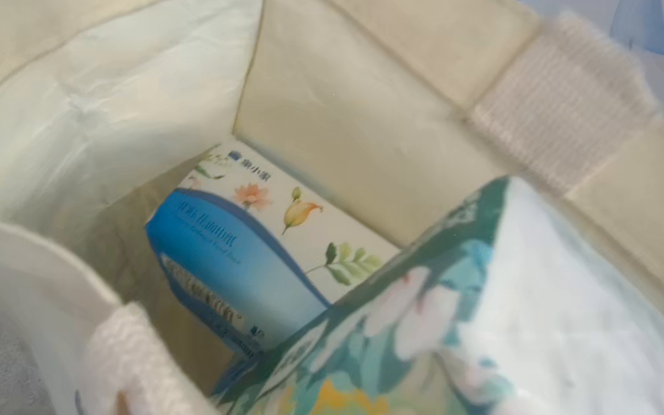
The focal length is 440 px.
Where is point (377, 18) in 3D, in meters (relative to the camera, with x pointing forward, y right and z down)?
(0.158, 0.013, -0.058)

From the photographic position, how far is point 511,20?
14.5 centimetres

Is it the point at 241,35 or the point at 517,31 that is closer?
the point at 517,31

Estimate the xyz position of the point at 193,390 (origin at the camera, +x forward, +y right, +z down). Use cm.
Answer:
(7.5, -2.6, 3.1)

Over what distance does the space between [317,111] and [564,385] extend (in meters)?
0.134

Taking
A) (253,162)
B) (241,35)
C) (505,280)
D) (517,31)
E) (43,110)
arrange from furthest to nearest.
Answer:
1. (253,162)
2. (241,35)
3. (517,31)
4. (43,110)
5. (505,280)

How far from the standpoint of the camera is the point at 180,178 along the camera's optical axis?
0.667 feet

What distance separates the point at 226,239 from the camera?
18.1 centimetres

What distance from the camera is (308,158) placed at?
0.202 metres

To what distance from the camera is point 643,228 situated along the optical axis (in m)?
0.150

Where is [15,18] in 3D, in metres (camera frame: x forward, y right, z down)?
(0.105, -0.082, -0.046)

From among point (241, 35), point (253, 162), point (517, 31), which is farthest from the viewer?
point (253, 162)

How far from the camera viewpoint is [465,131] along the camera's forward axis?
0.531 feet

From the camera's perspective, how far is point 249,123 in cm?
20.6

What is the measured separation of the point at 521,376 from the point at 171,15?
5.40 inches

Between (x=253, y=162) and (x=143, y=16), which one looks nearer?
(x=143, y=16)

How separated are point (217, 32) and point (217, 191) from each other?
0.191 feet

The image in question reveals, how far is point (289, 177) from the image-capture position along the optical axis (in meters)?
0.196

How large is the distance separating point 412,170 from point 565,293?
0.316 ft

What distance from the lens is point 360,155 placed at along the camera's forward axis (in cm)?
19.0

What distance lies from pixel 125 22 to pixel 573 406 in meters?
0.143

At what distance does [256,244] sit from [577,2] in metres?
0.426

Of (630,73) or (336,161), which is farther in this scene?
(336,161)
